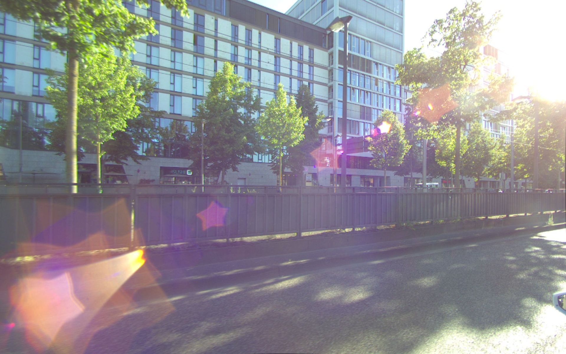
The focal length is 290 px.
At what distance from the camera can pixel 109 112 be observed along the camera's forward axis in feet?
47.4

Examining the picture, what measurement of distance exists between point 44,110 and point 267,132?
29.6 meters

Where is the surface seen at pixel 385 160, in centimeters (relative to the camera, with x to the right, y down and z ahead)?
(829, -145, 2395)

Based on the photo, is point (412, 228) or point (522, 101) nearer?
point (412, 228)

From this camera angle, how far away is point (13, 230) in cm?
345

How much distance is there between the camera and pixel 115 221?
403cm

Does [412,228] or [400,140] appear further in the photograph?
[400,140]

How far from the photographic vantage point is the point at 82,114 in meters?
13.5

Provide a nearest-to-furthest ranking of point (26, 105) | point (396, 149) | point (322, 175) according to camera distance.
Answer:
point (396, 149), point (26, 105), point (322, 175)

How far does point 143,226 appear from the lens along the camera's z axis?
4.23 m

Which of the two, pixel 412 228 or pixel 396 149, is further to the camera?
pixel 396 149

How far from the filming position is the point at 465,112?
8.59 metres

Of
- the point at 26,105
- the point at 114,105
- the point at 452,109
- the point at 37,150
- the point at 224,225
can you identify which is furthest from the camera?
the point at 26,105

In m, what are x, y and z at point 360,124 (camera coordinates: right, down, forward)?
(14.15, -9.83, 54.47)

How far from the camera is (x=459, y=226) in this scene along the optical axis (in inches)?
322

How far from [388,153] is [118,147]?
22229mm

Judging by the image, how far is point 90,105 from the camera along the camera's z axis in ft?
43.5

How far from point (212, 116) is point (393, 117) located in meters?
15.6

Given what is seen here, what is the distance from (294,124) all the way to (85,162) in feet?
95.4

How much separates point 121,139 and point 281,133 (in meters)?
14.3

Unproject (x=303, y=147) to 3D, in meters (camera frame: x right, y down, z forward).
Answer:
(2.03, -3.40, 32.21)

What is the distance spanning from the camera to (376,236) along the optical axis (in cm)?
652

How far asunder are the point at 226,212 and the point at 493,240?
7184 mm
